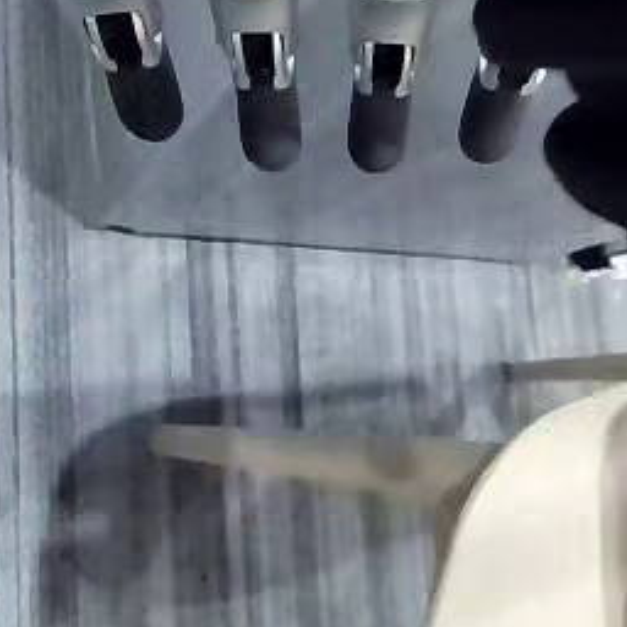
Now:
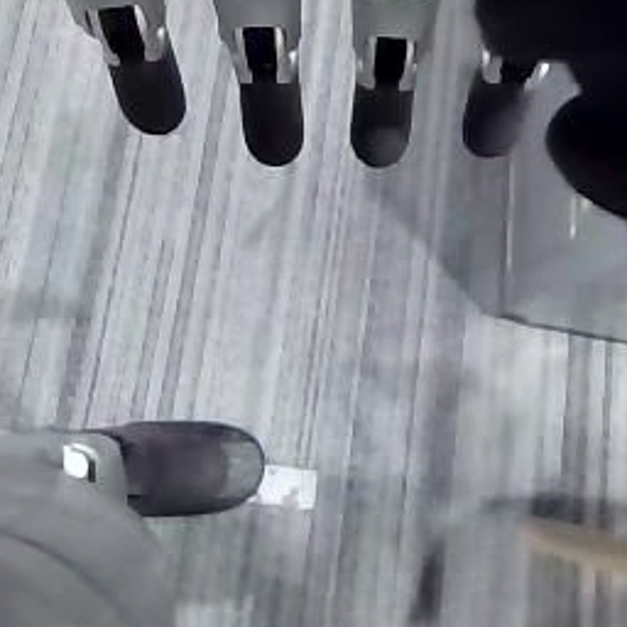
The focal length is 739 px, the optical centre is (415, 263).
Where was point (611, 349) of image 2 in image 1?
[231, 250]
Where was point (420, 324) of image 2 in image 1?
[10, 247]
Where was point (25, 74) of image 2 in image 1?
out of view
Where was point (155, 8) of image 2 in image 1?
on the gripper
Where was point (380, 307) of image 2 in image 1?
out of view
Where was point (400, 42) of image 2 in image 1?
on the gripper
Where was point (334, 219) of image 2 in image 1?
out of view
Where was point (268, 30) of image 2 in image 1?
on the gripper
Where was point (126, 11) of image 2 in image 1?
on the gripper
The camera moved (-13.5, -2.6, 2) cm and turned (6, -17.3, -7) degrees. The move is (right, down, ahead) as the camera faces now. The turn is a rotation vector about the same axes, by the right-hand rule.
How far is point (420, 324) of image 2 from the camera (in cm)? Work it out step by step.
Same point in image 1: (10, 247)
Lens distortion: small
Without the rotation = (10, 247) rotated by (-6, 17.3, 7) degrees = (265, 291)
Disparity in x = 265 − 420 = -155 px
Pixels from centre = 265 − 415 = -150 px
Depth = (focal length × move right − pixels from centre × move ahead) / disparity = (739 × (-13.5) − (-150) × 2) / (-155) = (-9976.5 − (-300)) / (-155) = -9676.5 / (-155) = 62.4 cm
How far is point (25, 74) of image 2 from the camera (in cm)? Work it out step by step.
Same point in image 1: out of view, so can't triangulate
Depth by eye ≈ 60.1 cm
